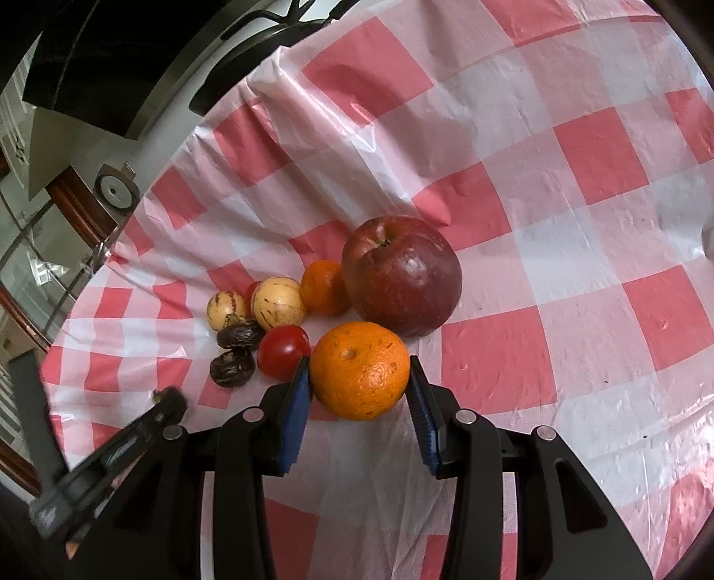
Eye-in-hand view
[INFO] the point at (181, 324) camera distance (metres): 0.290
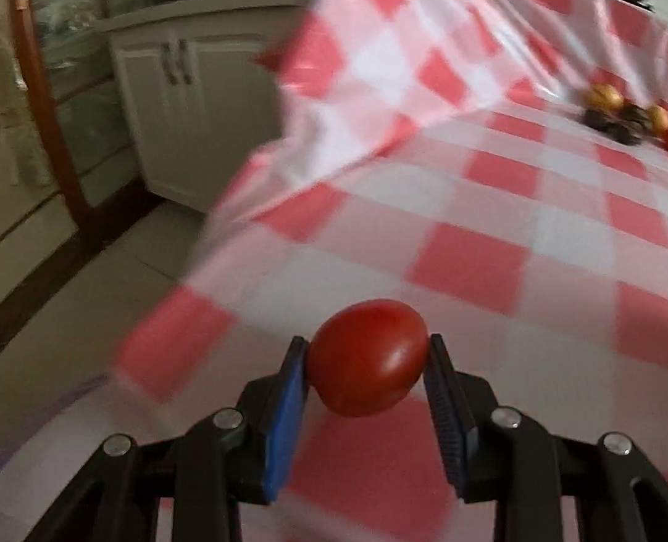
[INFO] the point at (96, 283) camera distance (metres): 1.158
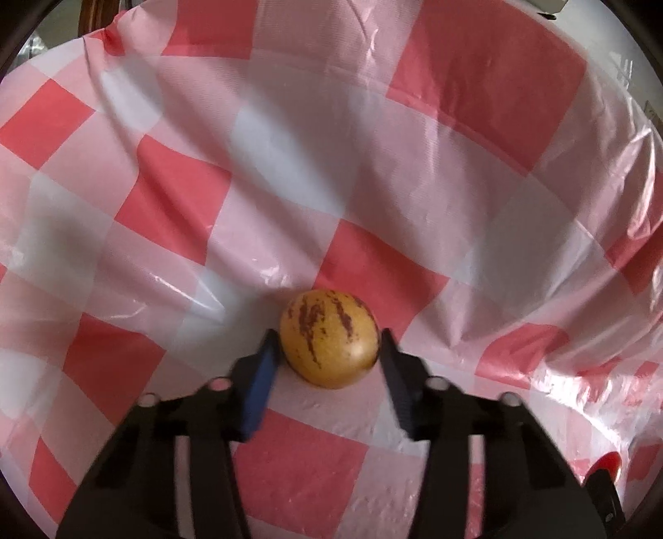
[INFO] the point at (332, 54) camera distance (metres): 0.060
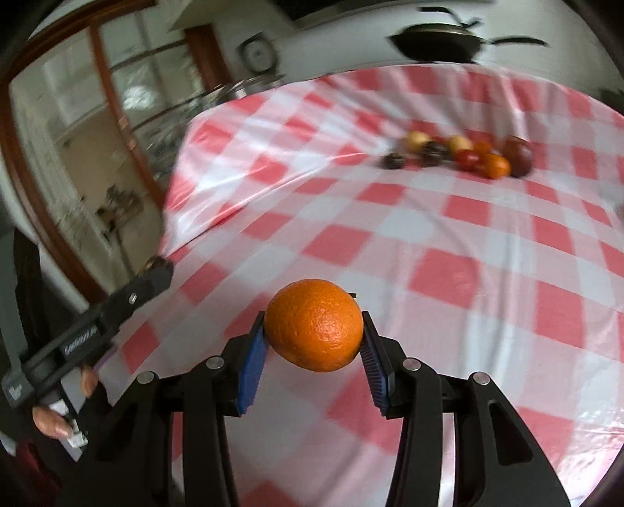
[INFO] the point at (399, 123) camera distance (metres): 0.398
